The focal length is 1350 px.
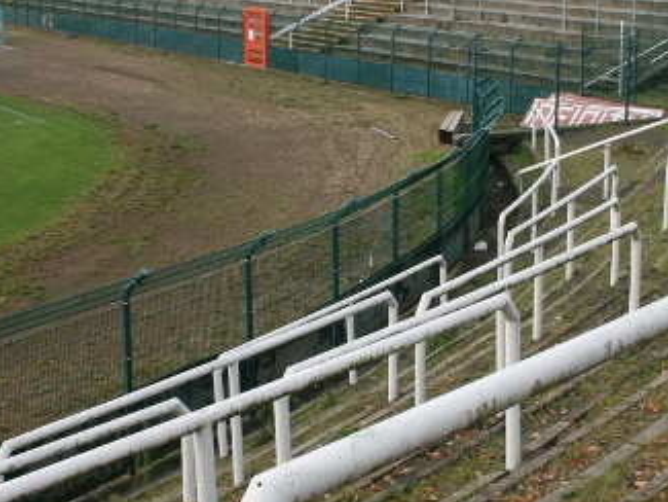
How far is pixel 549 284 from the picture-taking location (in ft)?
39.3

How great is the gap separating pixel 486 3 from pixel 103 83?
10.7 meters

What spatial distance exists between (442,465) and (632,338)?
130 inches

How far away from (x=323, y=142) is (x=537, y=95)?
524cm

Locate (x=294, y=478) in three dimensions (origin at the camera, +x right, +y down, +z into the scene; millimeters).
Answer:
(-69, 402, 2398)

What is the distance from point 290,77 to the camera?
122ft

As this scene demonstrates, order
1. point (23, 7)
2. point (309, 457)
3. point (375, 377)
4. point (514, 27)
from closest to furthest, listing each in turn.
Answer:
point (309, 457)
point (375, 377)
point (514, 27)
point (23, 7)

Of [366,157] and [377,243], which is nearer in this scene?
[377,243]

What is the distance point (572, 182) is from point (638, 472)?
13.7 m

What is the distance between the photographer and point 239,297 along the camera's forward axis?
12.7m

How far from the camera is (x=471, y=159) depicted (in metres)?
17.5

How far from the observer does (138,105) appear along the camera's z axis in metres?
31.5

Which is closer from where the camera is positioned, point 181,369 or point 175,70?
point 181,369

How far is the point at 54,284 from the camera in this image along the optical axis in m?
16.0

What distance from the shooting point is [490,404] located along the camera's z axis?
274 centimetres

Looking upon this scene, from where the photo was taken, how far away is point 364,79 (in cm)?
3494

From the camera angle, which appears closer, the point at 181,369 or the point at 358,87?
the point at 181,369

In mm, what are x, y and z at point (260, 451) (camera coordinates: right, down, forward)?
(-519, 1413, 9564)

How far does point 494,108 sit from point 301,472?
21.4 metres

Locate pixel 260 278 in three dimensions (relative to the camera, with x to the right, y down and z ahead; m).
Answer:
(-0.70, 0.26, 12.81)

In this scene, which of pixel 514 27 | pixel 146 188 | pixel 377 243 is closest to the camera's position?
pixel 377 243

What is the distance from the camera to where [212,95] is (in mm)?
33183

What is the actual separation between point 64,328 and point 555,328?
3.84 metres
